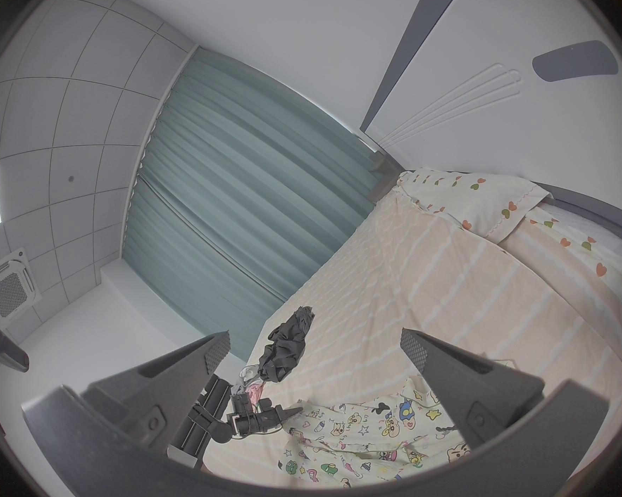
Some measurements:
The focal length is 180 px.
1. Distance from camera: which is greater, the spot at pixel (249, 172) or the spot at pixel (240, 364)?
The spot at pixel (240, 364)
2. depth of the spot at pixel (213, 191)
1.67 meters
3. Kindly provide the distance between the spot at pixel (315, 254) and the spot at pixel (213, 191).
1.21 meters
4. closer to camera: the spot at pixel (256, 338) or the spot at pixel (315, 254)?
The spot at pixel (315, 254)
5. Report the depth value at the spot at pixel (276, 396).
0.68 meters
